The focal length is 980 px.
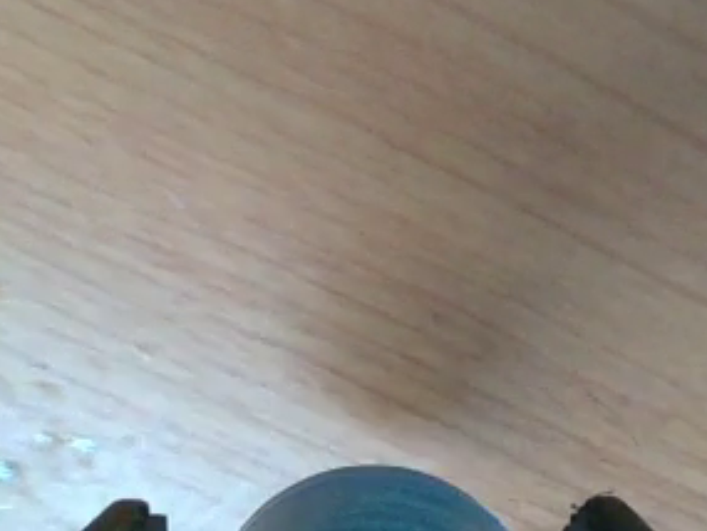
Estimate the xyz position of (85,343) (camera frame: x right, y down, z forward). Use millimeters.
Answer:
(-44, 13, 162)

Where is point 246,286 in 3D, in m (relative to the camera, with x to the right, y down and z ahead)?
(-0.017, 0.003, 0.159)

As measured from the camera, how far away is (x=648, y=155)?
15.3 cm

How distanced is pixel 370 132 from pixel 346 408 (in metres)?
0.046

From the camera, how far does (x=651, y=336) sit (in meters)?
0.160

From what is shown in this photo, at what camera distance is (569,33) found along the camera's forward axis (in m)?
0.149

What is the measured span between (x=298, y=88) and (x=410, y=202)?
2.5cm

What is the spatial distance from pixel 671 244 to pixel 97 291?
9.3 centimetres

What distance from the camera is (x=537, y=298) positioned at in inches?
6.24

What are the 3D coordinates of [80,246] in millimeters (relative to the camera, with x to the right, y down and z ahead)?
(-44, -3, 158)

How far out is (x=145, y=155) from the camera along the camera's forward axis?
0.508ft

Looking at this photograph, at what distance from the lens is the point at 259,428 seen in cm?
16.4

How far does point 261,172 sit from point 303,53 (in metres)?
0.020

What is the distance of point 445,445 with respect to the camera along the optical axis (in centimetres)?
16.4

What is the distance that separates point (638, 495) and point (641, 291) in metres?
0.035

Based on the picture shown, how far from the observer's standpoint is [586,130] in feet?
0.500

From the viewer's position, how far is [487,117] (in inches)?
6.00

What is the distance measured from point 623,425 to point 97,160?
96mm
